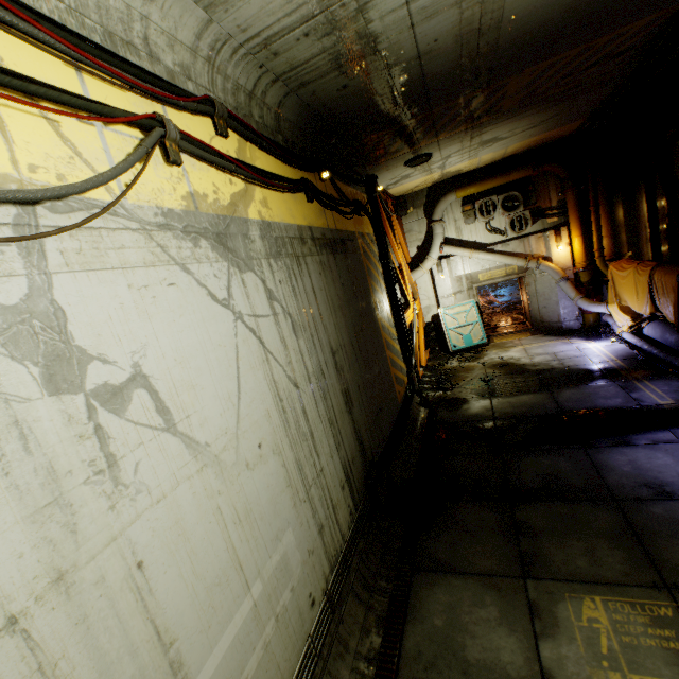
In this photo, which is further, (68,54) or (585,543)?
(585,543)

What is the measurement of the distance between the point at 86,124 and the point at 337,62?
11.6 feet

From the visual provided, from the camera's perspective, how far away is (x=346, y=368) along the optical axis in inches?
232

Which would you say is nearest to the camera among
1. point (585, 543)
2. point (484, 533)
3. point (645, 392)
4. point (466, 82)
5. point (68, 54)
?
point (68, 54)

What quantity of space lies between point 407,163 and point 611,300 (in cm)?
837

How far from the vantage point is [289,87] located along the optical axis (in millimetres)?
4766

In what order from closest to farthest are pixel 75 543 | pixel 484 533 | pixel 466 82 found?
pixel 75 543
pixel 484 533
pixel 466 82

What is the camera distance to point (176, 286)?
9.26ft

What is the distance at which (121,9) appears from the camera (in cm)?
274

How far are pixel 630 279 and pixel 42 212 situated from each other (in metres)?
14.0

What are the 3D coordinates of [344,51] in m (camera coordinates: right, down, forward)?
(0.06, -3.67, 4.33)

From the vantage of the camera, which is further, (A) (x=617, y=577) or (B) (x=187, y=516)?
(A) (x=617, y=577)

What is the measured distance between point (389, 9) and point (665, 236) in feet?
38.1

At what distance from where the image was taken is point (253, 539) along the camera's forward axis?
10.1 feet

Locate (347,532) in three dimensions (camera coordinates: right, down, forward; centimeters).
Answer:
(11, 273, 480)

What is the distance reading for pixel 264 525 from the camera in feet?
10.7

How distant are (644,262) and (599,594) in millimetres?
10156

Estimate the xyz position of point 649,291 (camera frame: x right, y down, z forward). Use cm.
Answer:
(893, -139, 977)

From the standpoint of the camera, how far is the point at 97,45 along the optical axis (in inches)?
95.7

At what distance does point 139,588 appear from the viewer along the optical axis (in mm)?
2115

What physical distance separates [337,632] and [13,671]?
11.6 ft

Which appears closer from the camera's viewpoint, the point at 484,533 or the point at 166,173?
the point at 166,173

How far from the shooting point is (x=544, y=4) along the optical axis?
450 centimetres
